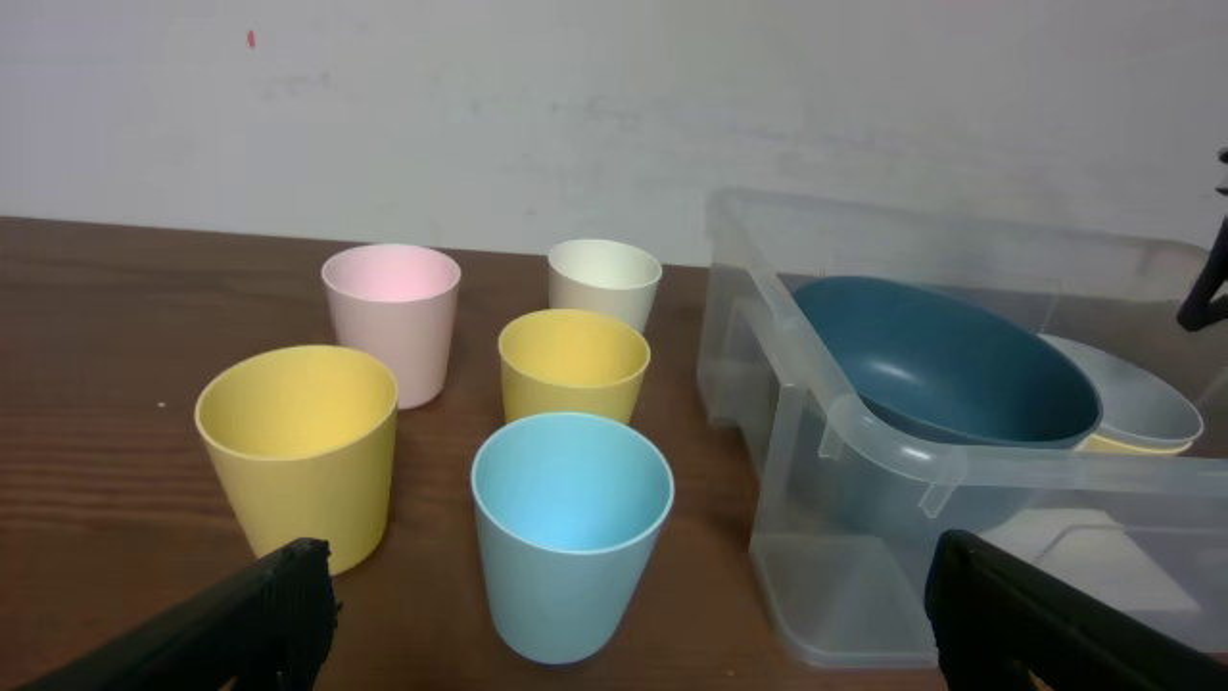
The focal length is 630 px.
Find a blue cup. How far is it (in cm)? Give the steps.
Position in the image: (572, 528)
Opposite edges: (561, 413), (598, 652)
Span in pixels = sqrt((598 - 561)**2 + (652 - 413)**2) = 242 px
Actual span ~ 10.0 cm
Distance from the camera = focal length * actual span / span in pixels = 630 * 10.0 / 242 = 26.0 cm
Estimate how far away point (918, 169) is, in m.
0.61
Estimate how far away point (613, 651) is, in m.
0.27
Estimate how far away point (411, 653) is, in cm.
25.3
